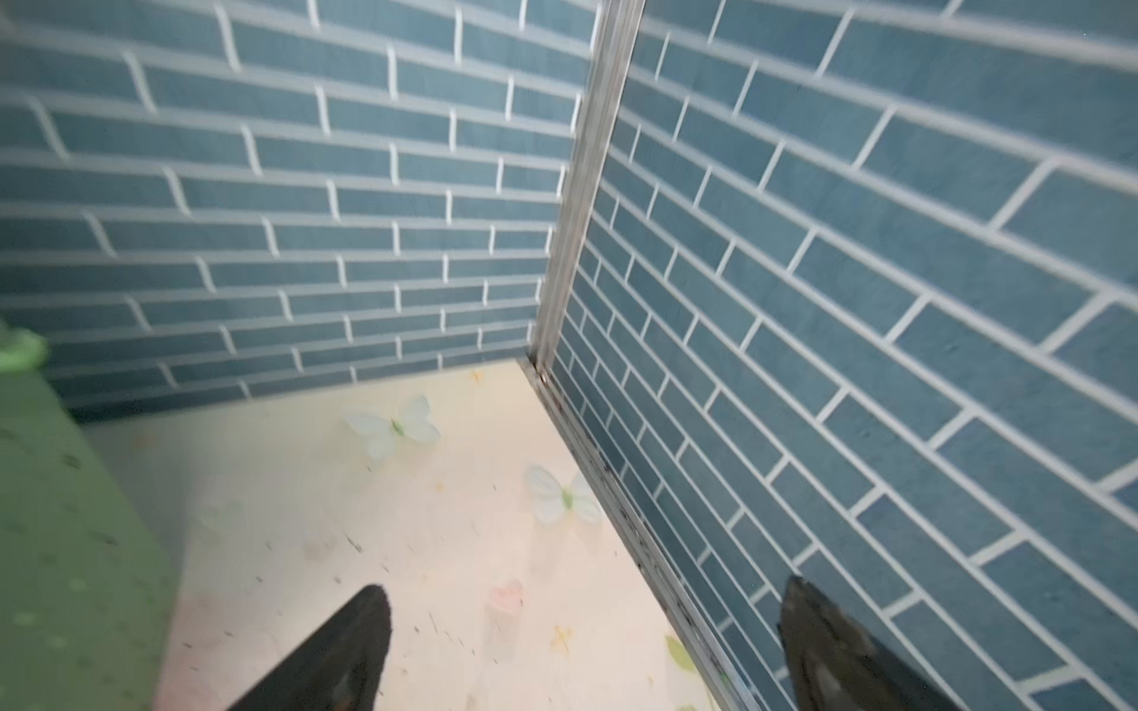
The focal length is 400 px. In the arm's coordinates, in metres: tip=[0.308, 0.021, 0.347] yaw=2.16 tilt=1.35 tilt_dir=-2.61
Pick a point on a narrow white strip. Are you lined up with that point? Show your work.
Narrow white strip: pixel (839, 31)
Going straight down, the gripper lands: below the image
Offset right in the image ≈ 0.172 m
Offset up in the image ≈ 0.341 m
Image right, in the arm's axes = (cos(yaw), sin(yaw)) = (cos(2.16), sin(2.16)) = (-0.556, 0.831)
Image up, in the arm's axes = (-sin(yaw), cos(yaw)) = (-0.831, -0.556)
Move = offset right · image right + offset up · image up = 0.172 · (-0.556, 0.831) + 0.341 · (-0.831, -0.556) = (-0.379, -0.047) m
New position = tip + move = (0.308, 0.021) + (-0.379, -0.047) = (-0.071, -0.026) m
Distance to move = √((-0.379)² + (-0.047)²) = 0.382 m
Lined up (within 0.02 m)? 0.382 ≥ 0.02, so no
